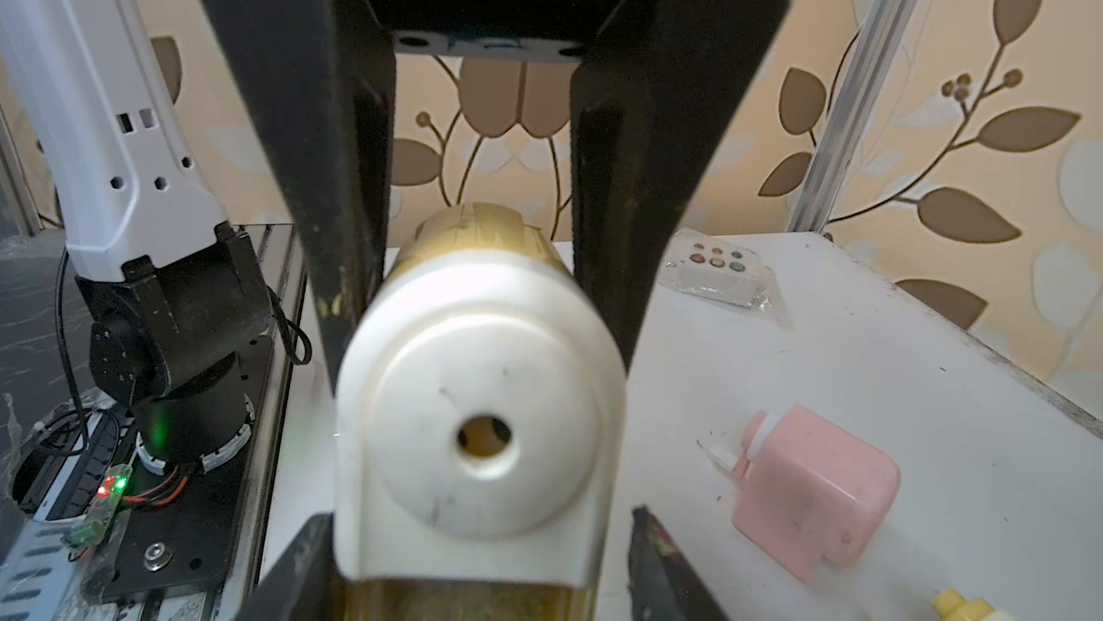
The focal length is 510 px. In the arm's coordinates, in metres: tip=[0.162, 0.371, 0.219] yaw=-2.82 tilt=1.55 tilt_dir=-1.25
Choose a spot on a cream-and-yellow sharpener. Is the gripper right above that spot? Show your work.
Cream-and-yellow sharpener: pixel (481, 385)
Where the gripper would land: (489, 550)
Gap right in the image ≈ -0.004 m
Gap up in the image ≈ -0.004 m
Image right, in the arm's axes = (cos(yaw), sin(yaw)) = (cos(-2.82), sin(-2.82)) = (-0.949, -0.316)
Image up, in the arm's axes = (-sin(yaw), cos(yaw)) = (0.316, -0.949)
Move = gap right · image right + gap up · image up = -0.004 · (-0.949, -0.316) + (-0.004) · (0.316, -0.949) = (0.003, 0.005) m
Target = tip + move = (0.162, 0.371) + (0.003, 0.005) = (0.165, 0.376) m
Length of the move = √(0.003² + 0.005²) = 0.006 m
Lined up (within 0.02 m)? 0.006 < 0.02, so yes
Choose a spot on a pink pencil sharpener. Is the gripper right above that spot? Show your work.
Pink pencil sharpener: pixel (817, 483)
Where the gripper would land: (489, 550)
Gap right in the image ≈ 0.199 m
Gap up in the image ≈ 0.145 m
Image right, in the arm's axes = (cos(yaw), sin(yaw)) = (cos(-2.82), sin(-2.82)) = (-0.949, -0.316)
Image up, in the arm's axes = (-sin(yaw), cos(yaw)) = (0.316, -0.949)
Move = gap right · image right + gap up · image up = 0.199 · (-0.949, -0.316) + 0.145 · (0.316, -0.949) = (-0.143, -0.200) m
Target = tip + move = (0.162, 0.371) + (-0.143, -0.200) = (0.019, 0.171) m
Length of the move = √((-0.143)² + (-0.200)²) = 0.246 m
Lined up (within 0.02 m)? 0.246 ≥ 0.02, so no
